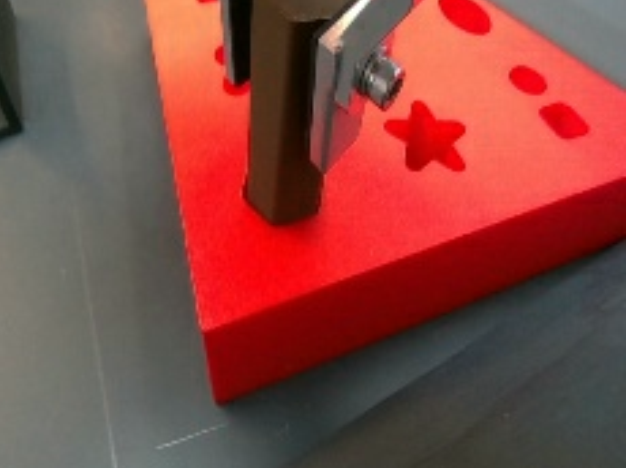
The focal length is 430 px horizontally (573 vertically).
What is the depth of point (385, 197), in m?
0.175
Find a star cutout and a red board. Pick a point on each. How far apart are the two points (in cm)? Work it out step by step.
Star cutout: at (425, 137), depth: about 20.1 cm
Red board: at (499, 161), depth: about 18.5 cm
Difference across the image: about 2.8 cm
Depth difference = 20.1 - 18.5 = 1.6 cm
Total distance = sqrt(difference across the image^2 + depth difference^2) = sqrt(2.8^2 + 1.6^2) = 3.2 cm
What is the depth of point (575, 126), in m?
0.203
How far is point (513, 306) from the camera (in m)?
0.204
